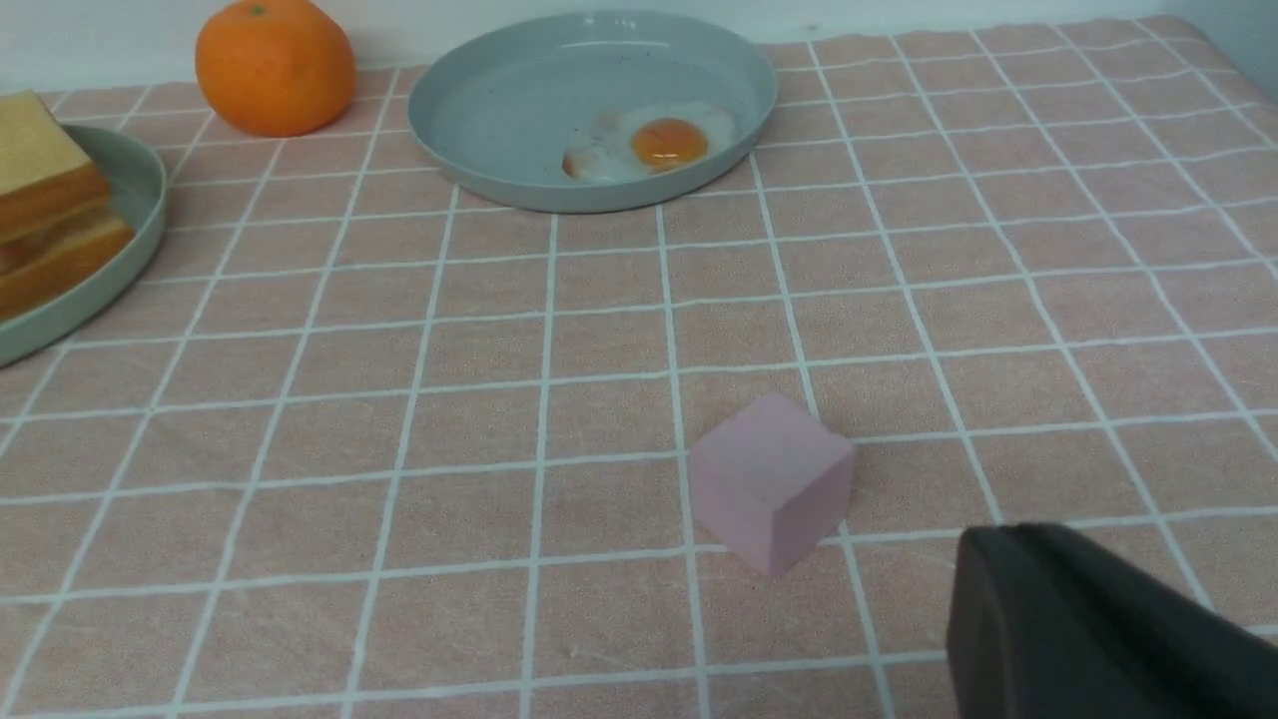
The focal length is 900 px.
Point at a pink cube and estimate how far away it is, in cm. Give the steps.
Location: (770, 465)
Edge pixels: (713, 429), (832, 531)
Apparent span = sqrt((832 - 713)^2 + (531 - 429)^2) = 157 px
Actual span: about 4.8 cm
Depth = focal length * actual span / apparent span = 900 * 4.8 / 157 = 27.5 cm
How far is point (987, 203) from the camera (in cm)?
40.3
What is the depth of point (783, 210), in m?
0.41
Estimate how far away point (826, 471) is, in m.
0.25
